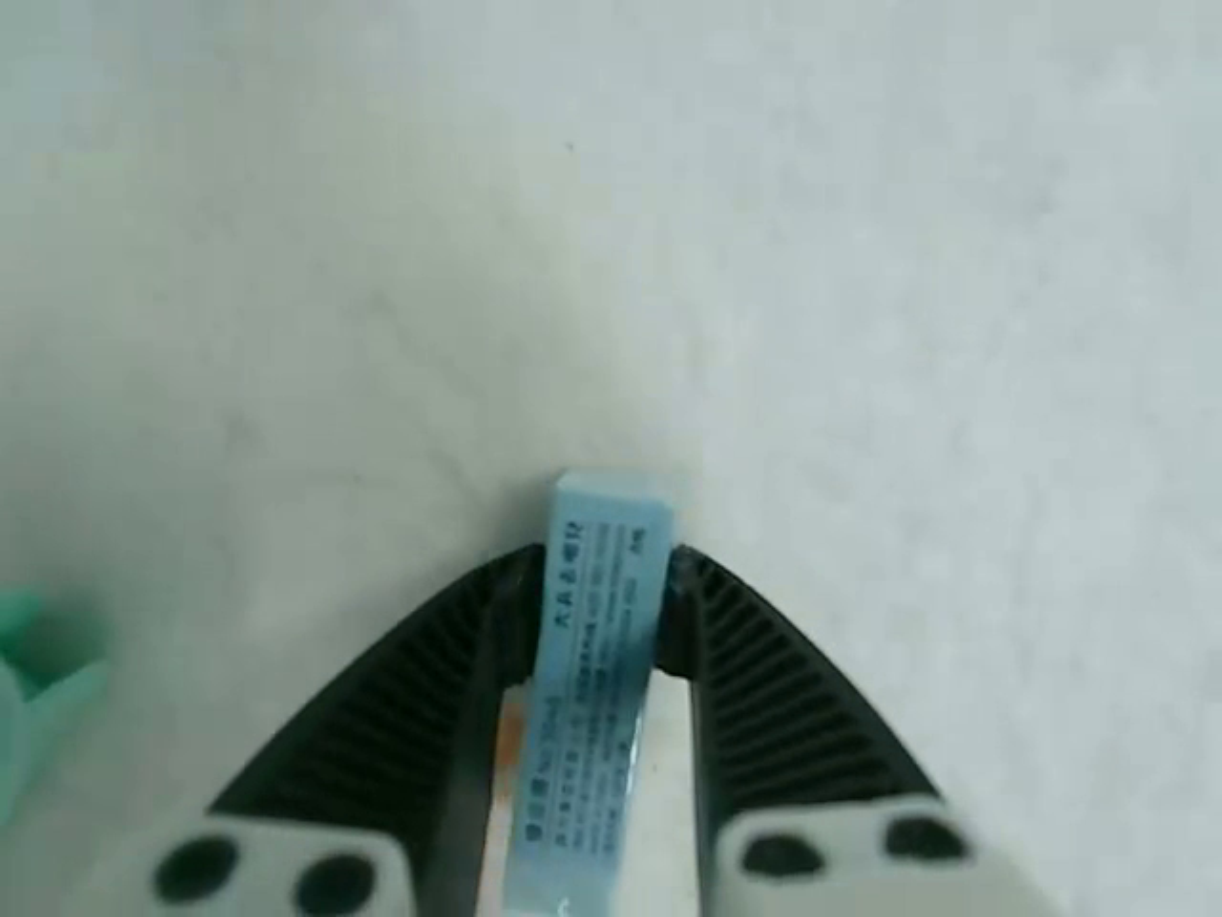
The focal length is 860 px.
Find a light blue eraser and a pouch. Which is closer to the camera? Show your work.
Light blue eraser: pixel (594, 660), depth: about 12.4 cm
Pouch: pixel (29, 667), depth: about 15.0 cm
Depths: 12.4 < 15.0
Closer to the camera: light blue eraser
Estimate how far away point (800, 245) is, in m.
0.14
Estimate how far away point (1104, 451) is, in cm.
14.6
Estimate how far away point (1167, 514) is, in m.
0.15
